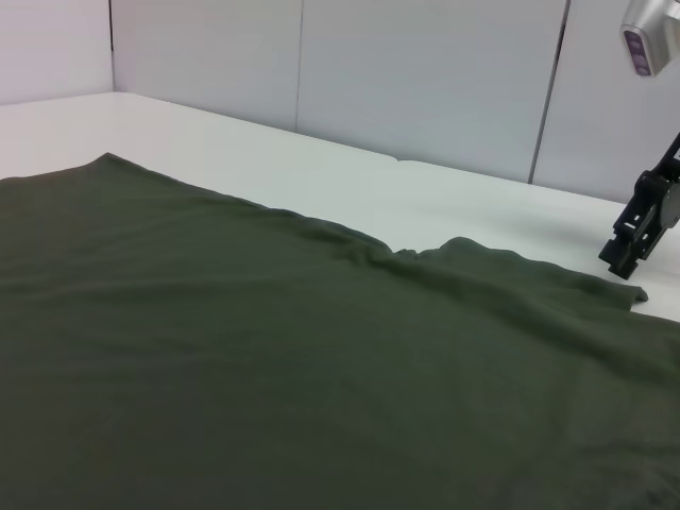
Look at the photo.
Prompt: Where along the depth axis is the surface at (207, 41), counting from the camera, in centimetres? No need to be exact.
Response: 105 centimetres.

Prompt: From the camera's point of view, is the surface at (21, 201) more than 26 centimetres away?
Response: Yes.

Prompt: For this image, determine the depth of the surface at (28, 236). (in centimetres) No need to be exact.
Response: 57 centimetres.

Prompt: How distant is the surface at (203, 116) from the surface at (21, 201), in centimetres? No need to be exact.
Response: 47 centimetres.

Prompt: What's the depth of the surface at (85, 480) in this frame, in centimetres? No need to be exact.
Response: 31 centimetres.

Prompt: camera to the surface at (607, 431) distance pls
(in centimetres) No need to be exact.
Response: 38 centimetres.

